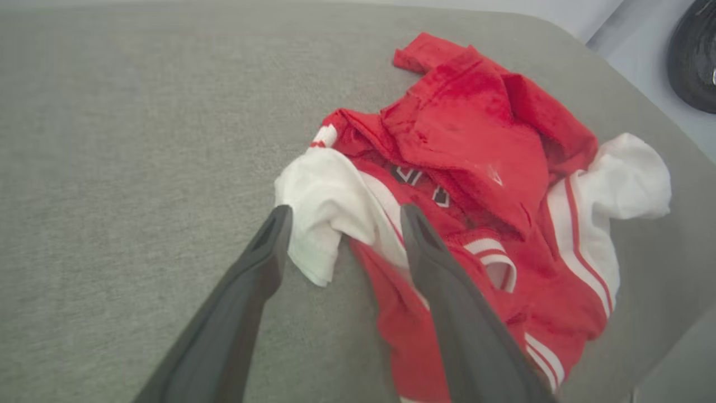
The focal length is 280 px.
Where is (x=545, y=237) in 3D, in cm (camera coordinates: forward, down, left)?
(17.9, 3.0, -12.6)

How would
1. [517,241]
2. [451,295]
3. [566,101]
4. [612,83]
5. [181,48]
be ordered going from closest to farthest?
[451,295] < [517,241] < [181,48] < [566,101] < [612,83]

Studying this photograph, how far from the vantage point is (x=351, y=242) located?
170mm

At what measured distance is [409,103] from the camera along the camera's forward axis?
0.593 ft

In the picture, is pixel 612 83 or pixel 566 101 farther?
pixel 612 83

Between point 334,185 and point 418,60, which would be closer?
point 334,185

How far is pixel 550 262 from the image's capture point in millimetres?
164

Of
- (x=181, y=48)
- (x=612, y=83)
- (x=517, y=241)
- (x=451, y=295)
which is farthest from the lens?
(x=612, y=83)

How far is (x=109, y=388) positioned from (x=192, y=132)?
5.86 inches

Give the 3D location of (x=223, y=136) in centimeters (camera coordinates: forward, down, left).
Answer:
(19.1, -4.0, 9.2)

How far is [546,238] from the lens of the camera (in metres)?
0.179

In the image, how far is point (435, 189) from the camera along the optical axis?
0.175 m

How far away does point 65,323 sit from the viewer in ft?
0.398

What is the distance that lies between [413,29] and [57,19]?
0.377m

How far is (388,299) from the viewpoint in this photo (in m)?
0.141

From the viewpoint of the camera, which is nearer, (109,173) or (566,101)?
(109,173)

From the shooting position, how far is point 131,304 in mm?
131

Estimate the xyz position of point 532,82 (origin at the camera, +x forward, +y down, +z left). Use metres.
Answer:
(0.220, -0.091, -0.145)

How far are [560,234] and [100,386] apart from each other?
26.4cm

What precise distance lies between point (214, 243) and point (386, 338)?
106mm

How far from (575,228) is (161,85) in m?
0.313

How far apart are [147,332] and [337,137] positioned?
137 millimetres

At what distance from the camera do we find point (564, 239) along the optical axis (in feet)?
0.580
